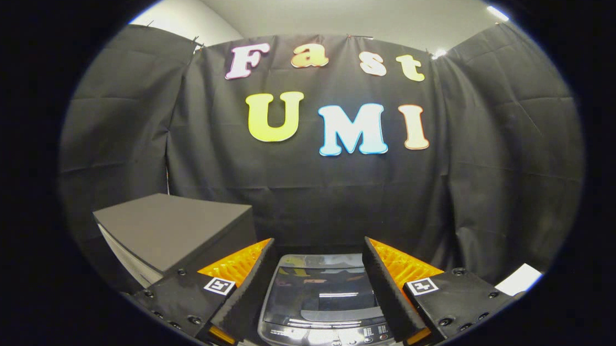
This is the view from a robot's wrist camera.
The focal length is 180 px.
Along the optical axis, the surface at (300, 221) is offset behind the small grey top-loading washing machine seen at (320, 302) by sixty-three centimetres.
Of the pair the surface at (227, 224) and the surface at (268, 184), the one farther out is the surface at (268, 184).
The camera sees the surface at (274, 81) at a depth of ninety-three centimetres.
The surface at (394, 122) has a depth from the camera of eighty-seven centimetres.
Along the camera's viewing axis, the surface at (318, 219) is ninety-three centimetres out.
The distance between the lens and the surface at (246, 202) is ninety-three centimetres.
